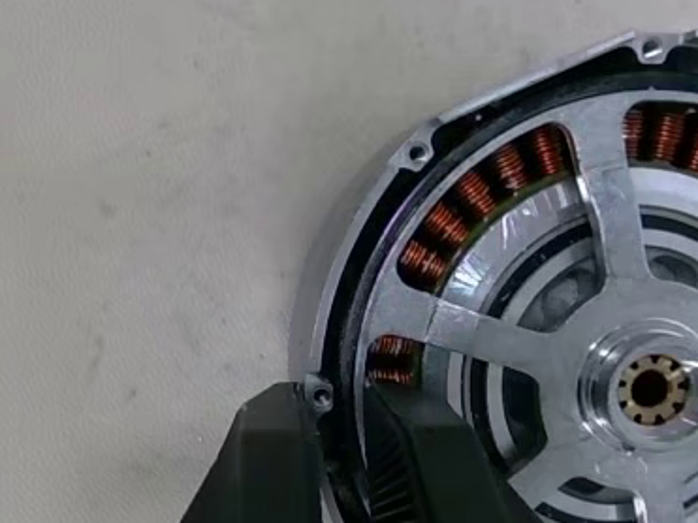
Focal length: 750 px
Q1. What's the distance between the spot at pixel column 554, row 518 and the spot at pixel column 634, row 128? I need it in centimetres. Answer in a sentence.
A1. That's roughly 5.3 cm.

Q2. So how far is the spot at pixel column 91, row 484 from the spot at pixel column 507, row 23? I need it in centimetres. Answer in a sentence.
A2. It's about 10.1 cm.

Q3. Find the depth of the spot at pixel column 507, row 23. I need it in centimetres. Answer in a sentence.
A3. Its depth is about 13.1 cm.

Q4. How far is it from the spot at pixel column 339, row 91 over to the spot at pixel column 6, row 373? I need it in centimetres. Tell me briefly.
A4. Best guess: 6.9 cm.

Q5. What's the distance to the spot at pixel column 687, row 95 from the camera position? I need it in centimetres. Tell me briefly.
A5. Roughly 10.0 cm from the viewpoint.

